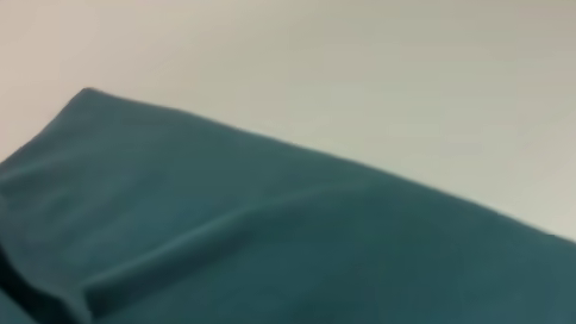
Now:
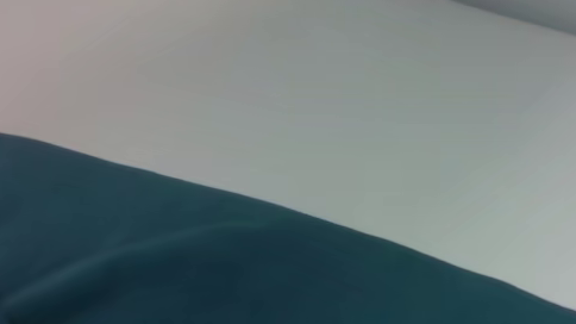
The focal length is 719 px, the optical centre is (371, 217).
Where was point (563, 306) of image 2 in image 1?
out of view
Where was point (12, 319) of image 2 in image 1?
[176, 259]
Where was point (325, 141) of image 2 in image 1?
[423, 110]
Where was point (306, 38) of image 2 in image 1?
[411, 10]
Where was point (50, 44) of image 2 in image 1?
[193, 23]
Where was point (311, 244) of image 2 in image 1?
[406, 204]
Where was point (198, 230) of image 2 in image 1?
[314, 191]
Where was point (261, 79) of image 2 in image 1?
[369, 51]
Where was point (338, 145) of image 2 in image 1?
[434, 115]
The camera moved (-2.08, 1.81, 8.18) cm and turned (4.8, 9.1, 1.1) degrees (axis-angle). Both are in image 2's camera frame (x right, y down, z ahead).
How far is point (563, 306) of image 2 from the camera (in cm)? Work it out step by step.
Same point in image 1: out of view, so can't triangulate
Depth by eye ≈ 42.7 cm
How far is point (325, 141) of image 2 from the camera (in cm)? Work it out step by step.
Same point in image 1: (423, 110)
Lens distortion: small
Corrected for the turn = (423, 110) rotated by (-4.8, -9.1, -1.1) degrees = (307, 171)
Parallax in y = 171 − 141 = 30 px
Pixels from centre = 171 − 217 = -46 px
Depth = (focal length × move down − pixels from centre × move ahead) / parallax = (719 × 1.81 − (-46) × 8.18) / 30 = (1301.39 − (-376.28)) / 30 = 1677.67 / 30 = 55.9 cm
